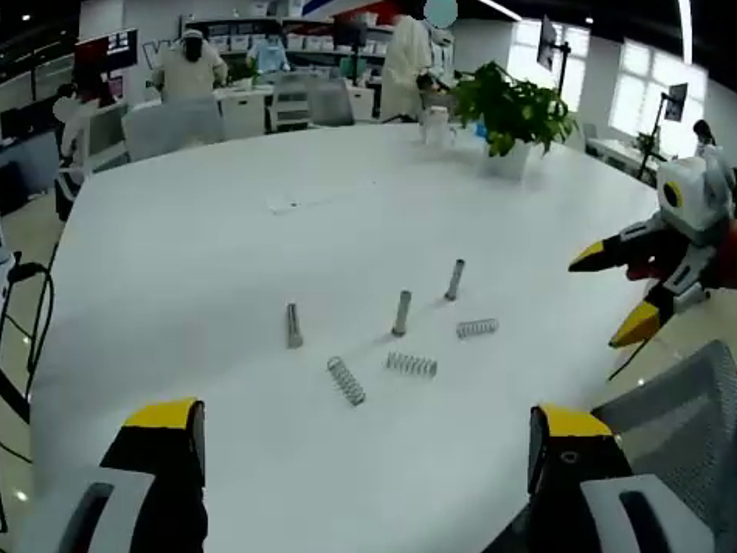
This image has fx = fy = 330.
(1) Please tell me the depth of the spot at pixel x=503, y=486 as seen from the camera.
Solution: 22.6 cm
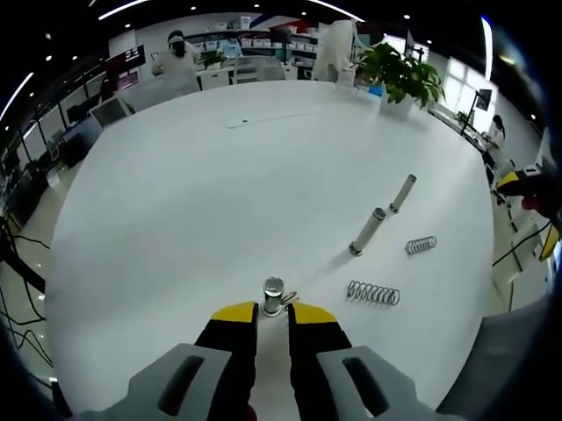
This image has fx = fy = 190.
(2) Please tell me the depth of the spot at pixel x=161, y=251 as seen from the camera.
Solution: 17.0 cm
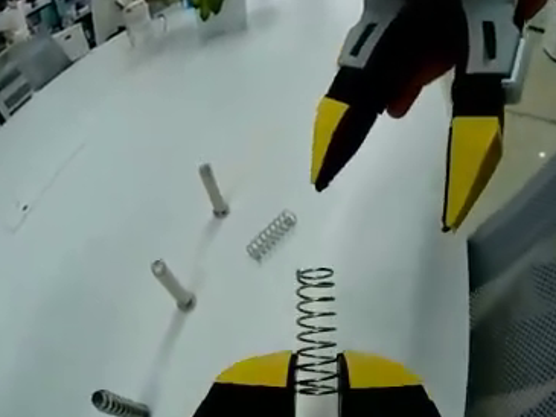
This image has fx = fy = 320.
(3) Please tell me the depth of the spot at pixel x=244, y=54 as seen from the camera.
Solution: 61.9 cm
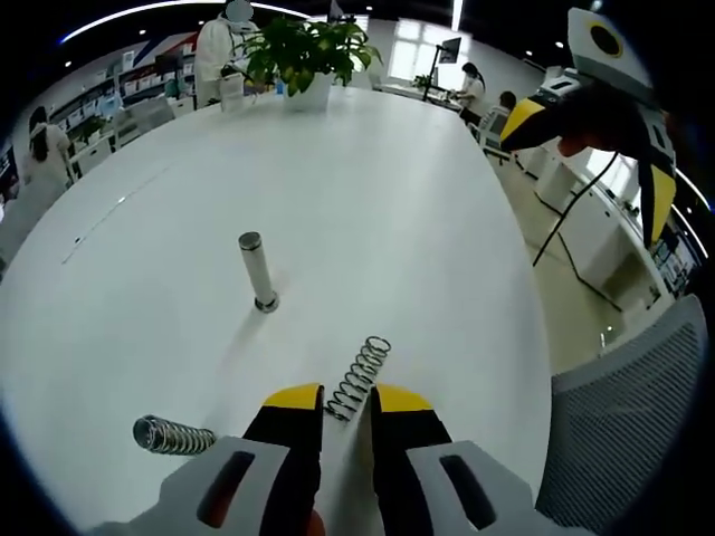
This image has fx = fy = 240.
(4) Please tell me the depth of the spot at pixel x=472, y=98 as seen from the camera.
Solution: 214.9 cm
